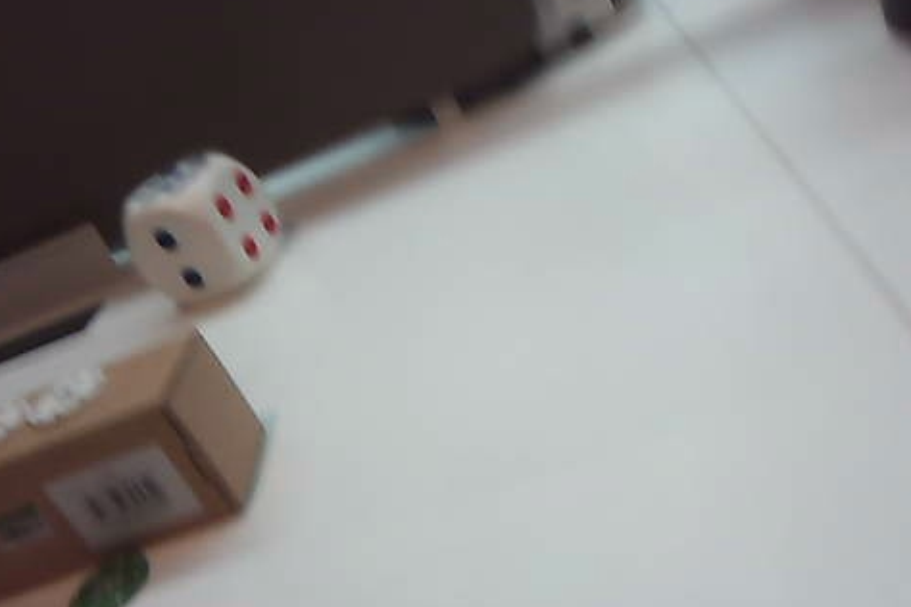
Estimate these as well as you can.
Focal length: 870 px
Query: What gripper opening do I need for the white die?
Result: 10.3 centimetres
